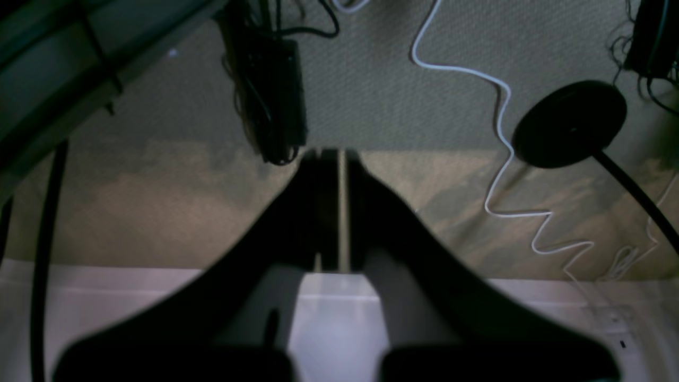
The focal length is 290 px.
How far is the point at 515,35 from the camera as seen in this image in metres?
0.51

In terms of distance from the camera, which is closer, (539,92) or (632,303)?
(539,92)

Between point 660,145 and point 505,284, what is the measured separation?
1.972 ft

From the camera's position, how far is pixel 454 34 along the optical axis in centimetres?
50.4

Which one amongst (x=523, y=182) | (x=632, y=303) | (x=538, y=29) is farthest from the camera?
(x=632, y=303)

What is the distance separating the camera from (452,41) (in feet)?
1.68

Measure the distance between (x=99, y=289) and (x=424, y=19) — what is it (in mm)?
1249

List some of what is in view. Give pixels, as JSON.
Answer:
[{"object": "white cable", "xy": [498, 132]}]

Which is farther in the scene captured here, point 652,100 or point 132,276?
point 132,276

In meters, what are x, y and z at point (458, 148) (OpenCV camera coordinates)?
(0.273, -0.098, 0.669)

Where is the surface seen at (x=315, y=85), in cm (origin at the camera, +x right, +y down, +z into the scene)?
(-4.7, -20.3, 55.8)

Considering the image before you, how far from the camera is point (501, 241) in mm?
907

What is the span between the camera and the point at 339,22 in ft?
1.59

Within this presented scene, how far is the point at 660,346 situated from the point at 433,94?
116.3 cm

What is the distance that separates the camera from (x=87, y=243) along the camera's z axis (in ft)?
2.90

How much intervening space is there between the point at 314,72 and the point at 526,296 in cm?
103.7

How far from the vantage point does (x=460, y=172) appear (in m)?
0.71

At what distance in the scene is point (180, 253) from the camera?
92.1 centimetres
